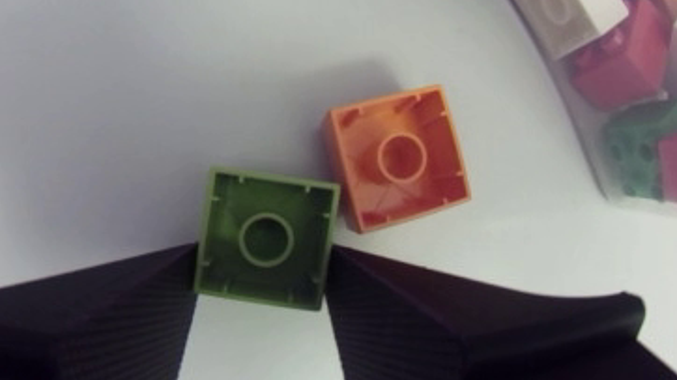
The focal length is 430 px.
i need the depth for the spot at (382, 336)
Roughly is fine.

From the lens, the spot at (382, 336) is about 78 mm away.

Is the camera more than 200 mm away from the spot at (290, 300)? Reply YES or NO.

NO.

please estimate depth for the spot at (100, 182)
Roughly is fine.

Relative to the camera, the spot at (100, 182) sits at a depth of 115 mm.

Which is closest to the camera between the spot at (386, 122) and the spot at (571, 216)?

Checking the spot at (386, 122) against the spot at (571, 216), the one with less depth is the spot at (386, 122).

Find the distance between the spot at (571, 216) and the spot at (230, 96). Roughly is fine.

A straight line from the spot at (571, 216) to the spot at (230, 96) would be 126 mm long.

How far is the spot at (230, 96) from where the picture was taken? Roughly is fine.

The distance between the lens and the spot at (230, 96) is 122 mm.

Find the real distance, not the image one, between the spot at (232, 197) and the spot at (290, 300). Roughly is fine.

Between the spot at (232, 197) and the spot at (290, 300), the distance is 30 mm.

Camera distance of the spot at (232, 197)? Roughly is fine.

The camera is separated from the spot at (232, 197) by 103 mm.

